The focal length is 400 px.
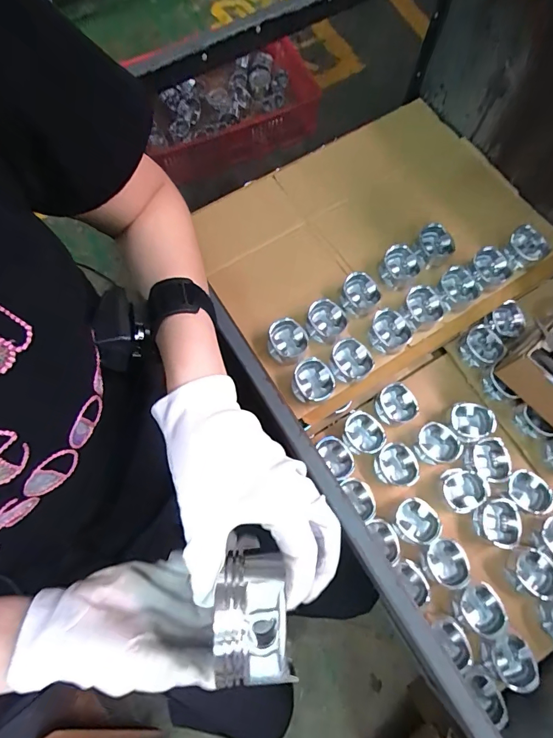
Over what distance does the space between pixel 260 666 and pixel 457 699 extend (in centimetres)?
21.2

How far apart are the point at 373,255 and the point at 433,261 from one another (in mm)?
119

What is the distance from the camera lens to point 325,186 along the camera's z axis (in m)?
0.88

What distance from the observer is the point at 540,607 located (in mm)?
672

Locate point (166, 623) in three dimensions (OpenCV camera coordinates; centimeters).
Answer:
(-8.3, 19.2, 30.0)

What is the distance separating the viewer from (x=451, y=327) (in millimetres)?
765

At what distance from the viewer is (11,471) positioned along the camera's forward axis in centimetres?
21.4

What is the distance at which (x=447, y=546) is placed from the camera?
0.69 metres

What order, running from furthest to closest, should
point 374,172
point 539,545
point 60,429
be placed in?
point 374,172
point 539,545
point 60,429

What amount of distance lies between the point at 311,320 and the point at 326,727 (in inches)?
36.70

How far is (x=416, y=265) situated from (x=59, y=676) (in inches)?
30.42

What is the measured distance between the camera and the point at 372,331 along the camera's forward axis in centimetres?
73.1

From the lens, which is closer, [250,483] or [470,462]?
[250,483]

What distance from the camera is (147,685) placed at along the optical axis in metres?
0.26

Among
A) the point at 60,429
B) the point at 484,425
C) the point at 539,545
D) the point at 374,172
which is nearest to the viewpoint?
the point at 60,429

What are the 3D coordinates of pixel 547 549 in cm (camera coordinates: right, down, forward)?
(45.4, 30.2, 66.5)

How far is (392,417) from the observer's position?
2.445 ft

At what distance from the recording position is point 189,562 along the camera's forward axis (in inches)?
9.64

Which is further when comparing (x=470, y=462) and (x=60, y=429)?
(x=470, y=462)

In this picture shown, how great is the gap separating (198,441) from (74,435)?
0.07 m

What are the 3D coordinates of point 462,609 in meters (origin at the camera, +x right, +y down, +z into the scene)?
(0.303, 0.391, 0.646)

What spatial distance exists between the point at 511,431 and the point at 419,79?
0.80m
